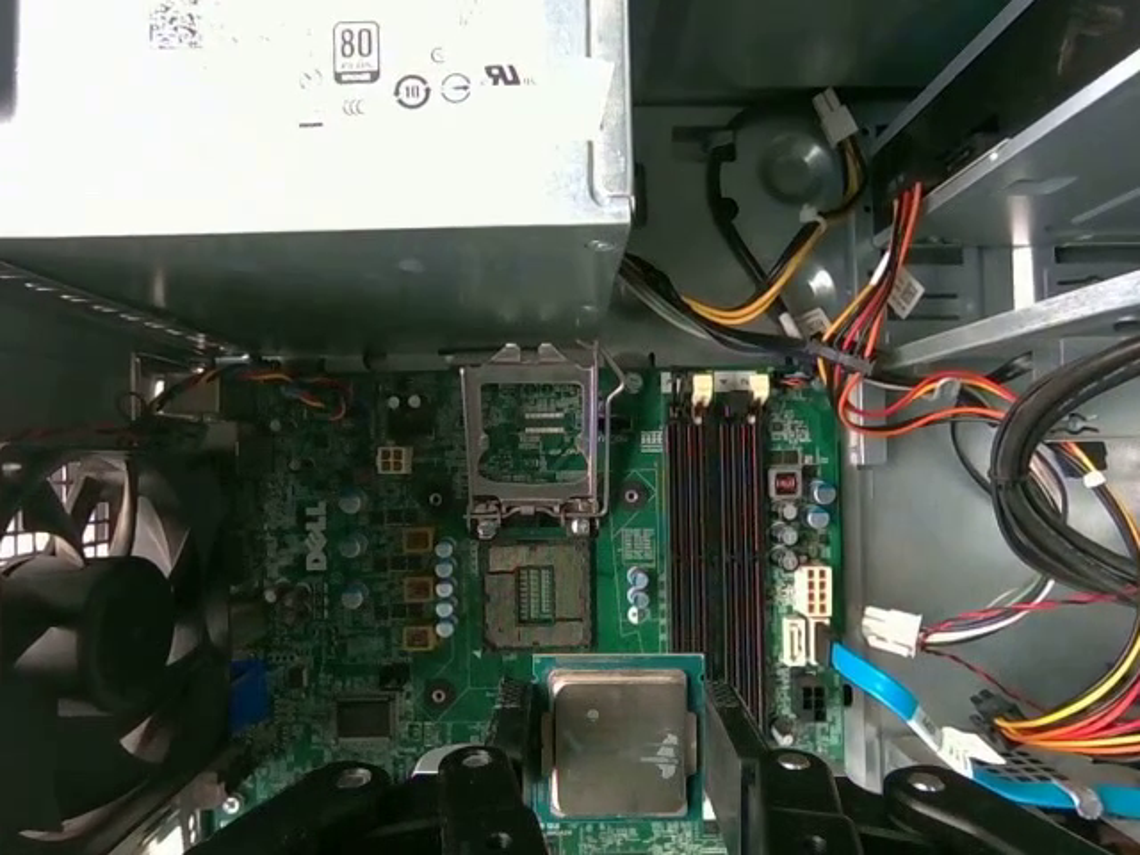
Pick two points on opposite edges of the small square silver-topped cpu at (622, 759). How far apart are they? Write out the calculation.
Actual span ~ 3.2 cm
Opposite edges: (622, 670), (622, 814)
Span in pixels = 814 - 670 = 144 px
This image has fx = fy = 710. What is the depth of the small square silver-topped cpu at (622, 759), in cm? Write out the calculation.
Distance = focal length * actual span / span in pixels = 710 * 3.2 / 144 = 15.8 cm
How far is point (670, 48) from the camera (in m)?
0.243
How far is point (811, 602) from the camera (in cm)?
26.0
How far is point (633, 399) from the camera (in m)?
0.273
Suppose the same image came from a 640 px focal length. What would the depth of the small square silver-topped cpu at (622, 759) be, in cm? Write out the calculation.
Distance = focal length * actual span / span in pixels = 640 * 3.2 / 144 = 14.2 cm
